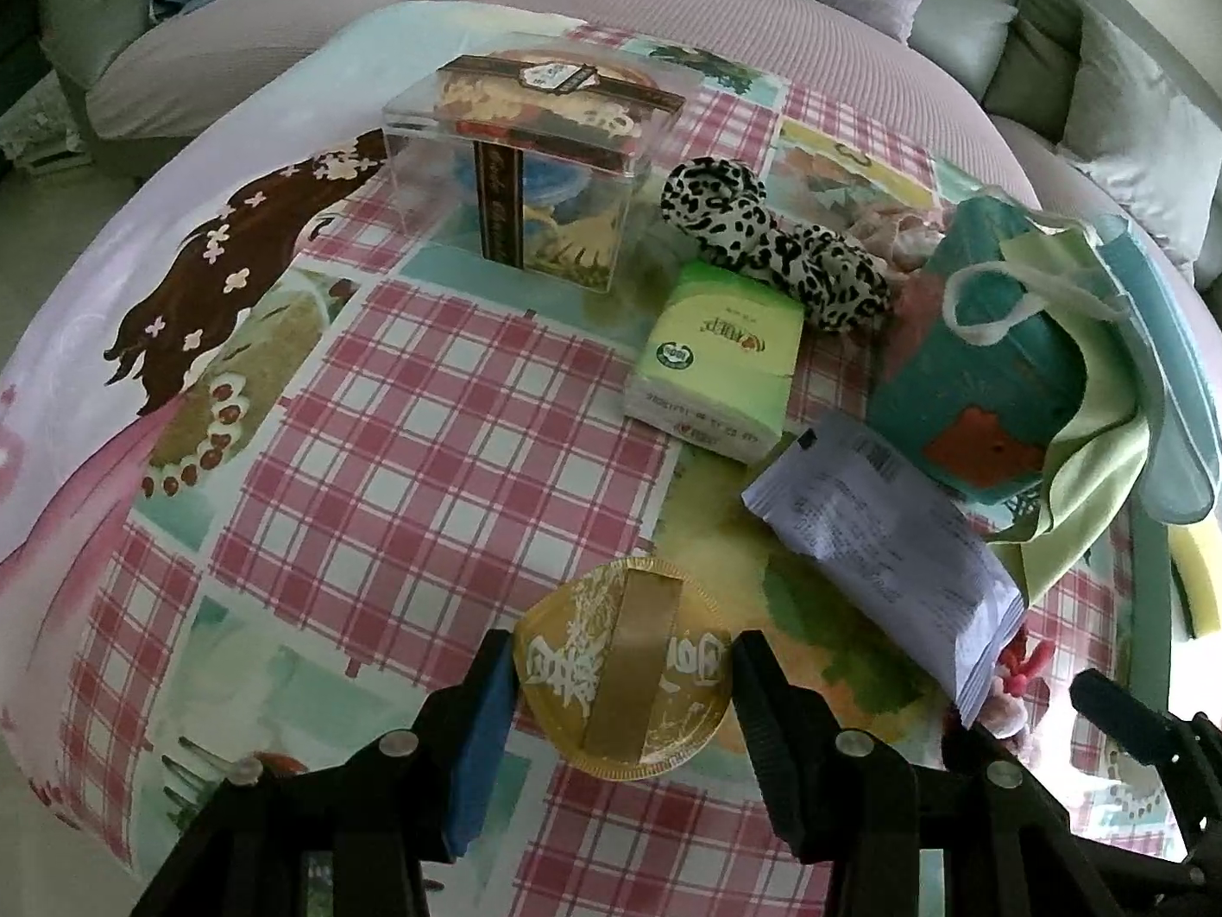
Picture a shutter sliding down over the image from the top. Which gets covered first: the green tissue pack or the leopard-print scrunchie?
the leopard-print scrunchie
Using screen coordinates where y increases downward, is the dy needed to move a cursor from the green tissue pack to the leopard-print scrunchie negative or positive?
negative
